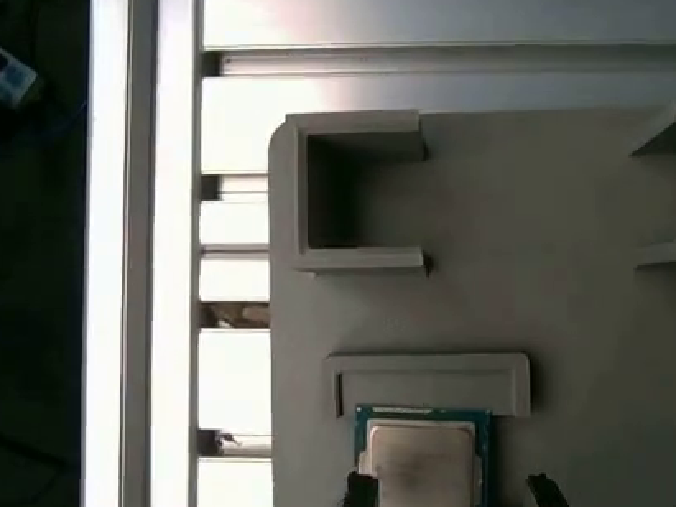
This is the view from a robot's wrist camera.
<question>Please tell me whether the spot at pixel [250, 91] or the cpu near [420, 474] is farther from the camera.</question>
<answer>The spot at pixel [250, 91].</answer>
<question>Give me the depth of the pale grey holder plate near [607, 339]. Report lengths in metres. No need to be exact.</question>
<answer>0.18 metres.</answer>
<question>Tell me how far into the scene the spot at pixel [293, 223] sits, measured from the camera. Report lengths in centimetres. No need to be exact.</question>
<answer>16 centimetres.</answer>
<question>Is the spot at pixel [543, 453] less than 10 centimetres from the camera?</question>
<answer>Nope.</answer>
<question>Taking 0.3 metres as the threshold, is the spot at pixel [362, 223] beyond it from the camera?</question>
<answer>Nope.</answer>
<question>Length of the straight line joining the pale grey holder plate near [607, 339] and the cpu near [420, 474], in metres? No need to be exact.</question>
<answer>0.07 metres.</answer>
